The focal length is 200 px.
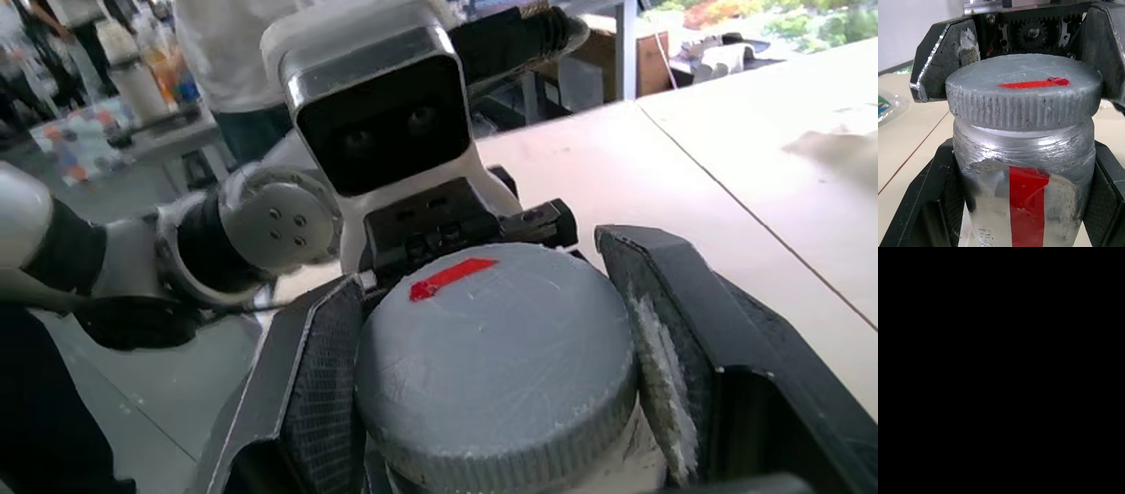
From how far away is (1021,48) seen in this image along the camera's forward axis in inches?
4.15

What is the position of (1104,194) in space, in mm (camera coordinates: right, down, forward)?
(32, 22, 63)

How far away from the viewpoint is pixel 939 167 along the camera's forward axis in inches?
2.64

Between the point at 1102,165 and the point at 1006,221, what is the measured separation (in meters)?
0.037

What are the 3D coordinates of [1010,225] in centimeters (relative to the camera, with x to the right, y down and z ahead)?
(0.3, 3.5, 7.0)

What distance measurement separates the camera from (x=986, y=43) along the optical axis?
0.103 metres

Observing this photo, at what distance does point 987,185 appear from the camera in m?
0.064

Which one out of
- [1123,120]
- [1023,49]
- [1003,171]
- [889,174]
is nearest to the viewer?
[1003,171]

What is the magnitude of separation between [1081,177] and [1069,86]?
2.9cm

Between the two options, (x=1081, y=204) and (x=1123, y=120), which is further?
(x=1123, y=120)

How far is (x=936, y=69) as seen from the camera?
6.0 cm

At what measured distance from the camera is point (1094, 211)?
0.070 m

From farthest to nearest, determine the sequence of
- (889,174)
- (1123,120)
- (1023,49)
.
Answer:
1. (1123,120)
2. (889,174)
3. (1023,49)

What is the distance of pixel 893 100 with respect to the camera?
0.408 metres

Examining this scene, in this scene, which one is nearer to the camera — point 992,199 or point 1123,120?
point 992,199

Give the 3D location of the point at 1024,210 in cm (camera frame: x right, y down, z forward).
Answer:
(0.7, 2.8, 6.5)

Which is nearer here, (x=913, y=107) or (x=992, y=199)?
(x=992, y=199)

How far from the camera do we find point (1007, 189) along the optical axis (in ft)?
0.204

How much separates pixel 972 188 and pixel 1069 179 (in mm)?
32

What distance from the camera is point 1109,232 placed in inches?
2.41

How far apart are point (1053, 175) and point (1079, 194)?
0.047 ft

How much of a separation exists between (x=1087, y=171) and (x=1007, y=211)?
0.029m

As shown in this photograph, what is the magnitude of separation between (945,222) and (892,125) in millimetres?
392
